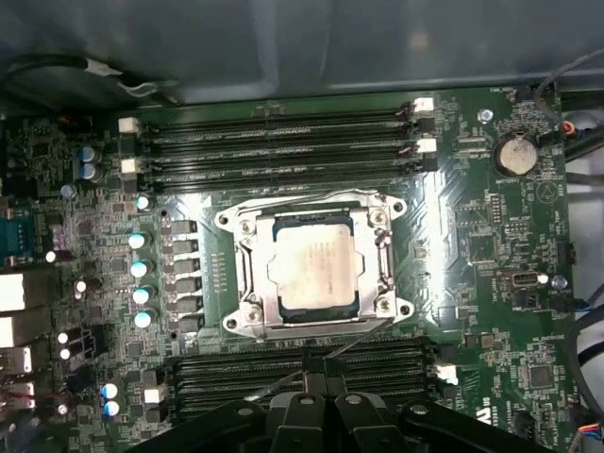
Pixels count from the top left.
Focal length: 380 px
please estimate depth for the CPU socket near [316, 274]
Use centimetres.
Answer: Roughly 19.7 cm.
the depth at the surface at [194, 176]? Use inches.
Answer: Roughly 8.0 in.
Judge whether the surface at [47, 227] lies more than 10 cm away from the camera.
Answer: Yes.
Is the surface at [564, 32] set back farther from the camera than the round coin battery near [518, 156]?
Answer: No.
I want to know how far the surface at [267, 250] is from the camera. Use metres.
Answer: Roughly 0.198 m.
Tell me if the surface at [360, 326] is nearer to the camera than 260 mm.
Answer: Yes.
